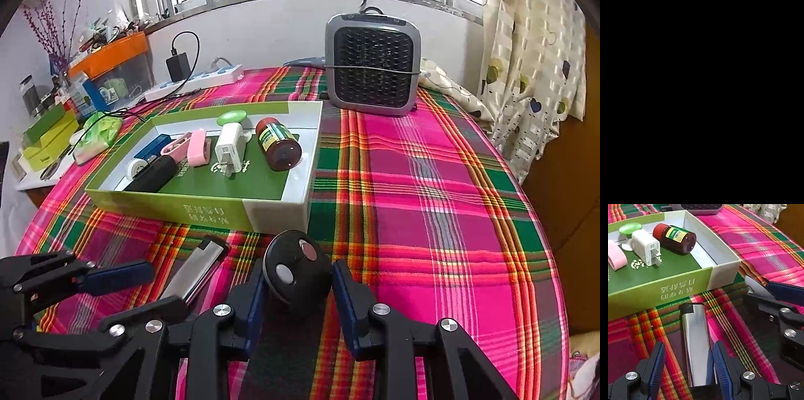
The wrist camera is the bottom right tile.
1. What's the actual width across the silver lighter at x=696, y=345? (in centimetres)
approx. 2.4 centimetres
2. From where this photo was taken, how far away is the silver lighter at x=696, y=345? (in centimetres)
approx. 12.6 centimetres
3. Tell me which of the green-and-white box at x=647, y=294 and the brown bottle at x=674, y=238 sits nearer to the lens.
the green-and-white box
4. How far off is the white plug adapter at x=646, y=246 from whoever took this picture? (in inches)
approx. 6.5 inches
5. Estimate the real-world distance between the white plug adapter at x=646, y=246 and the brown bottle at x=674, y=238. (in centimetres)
approx. 4.1 centimetres
